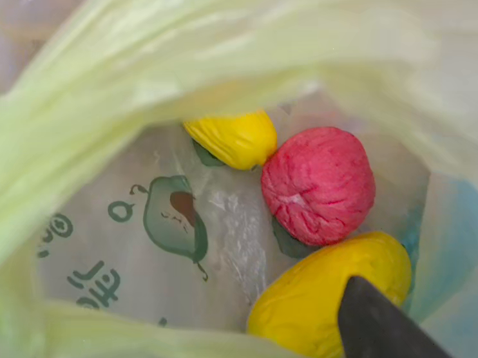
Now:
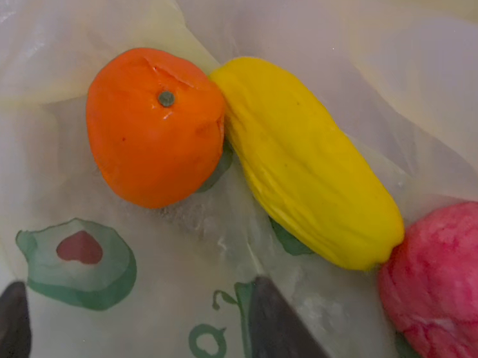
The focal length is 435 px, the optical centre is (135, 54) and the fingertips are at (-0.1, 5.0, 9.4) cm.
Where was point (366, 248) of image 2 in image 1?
[250, 151]
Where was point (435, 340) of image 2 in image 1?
[292, 212]
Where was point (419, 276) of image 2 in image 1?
[283, 166]
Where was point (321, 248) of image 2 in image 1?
[223, 155]
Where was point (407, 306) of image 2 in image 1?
[276, 190]
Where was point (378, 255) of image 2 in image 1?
[259, 157]
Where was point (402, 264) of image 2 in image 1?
[274, 161]
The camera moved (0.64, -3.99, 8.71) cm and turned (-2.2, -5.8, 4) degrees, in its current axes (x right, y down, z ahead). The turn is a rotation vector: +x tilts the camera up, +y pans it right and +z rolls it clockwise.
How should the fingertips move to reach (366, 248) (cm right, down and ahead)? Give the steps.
Match in image 1: (250, 151)
Lens distortion: small
With the camera's turn undone = (250, 151) rotated by (2.2, 5.8, -4) degrees = (304, 127)
Parallax in y = 127 − 248 = -121 px
Pixels from centre = 127 − 54 = 73 px
Depth = (focal length × move down − pixels from centre × move ahead) / parallax = (435 × (-3.99) − 73 × 8.71) / (-121) = (-1735.65 − 635.83) / (-121) = -2371.48 / (-121) = 19.6 cm
Right of the camera ≈ 10.4 cm
Down from the camera ≈ 8.2 cm
From the fingertips = (right, down, depth) − fingertips = (10.4, 8.2, 19.6) − (-0.1, 5.0, 9.4) = (10.5, 3.2, 10.2) cm
If I closed now, would that point be between the fingertips? no
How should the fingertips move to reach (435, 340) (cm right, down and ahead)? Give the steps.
Match in image 1: (292, 212)
Lens distortion: small
With the camera's turn undone = (292, 212) rotated by (2.2, 5.8, -4) degrees = (352, 187)
Parallax in y = 187 − 340 = -153 px
Pixels from centre = 187 − 54 = 133 px
Depth = (focal length × move down − pixels from centre × move ahead) / parallax = (435 × (-3.99) − 133 × 8.71) / (-153) = (-1735.65 − 1158.43) / (-153) = -2894.08 / (-153) = 18.9 cm
Right of the camera ≈ 13.0 cm
Down from the camera ≈ 11.6 cm
From the fingertips = (right, down, depth) − fingertips = (13.0, 11.6, 18.9) − (-0.1, 5.0, 9.4) = (13.1, 6.6, 9.5) cm
If I closed now, would that point be between the fingertips? no
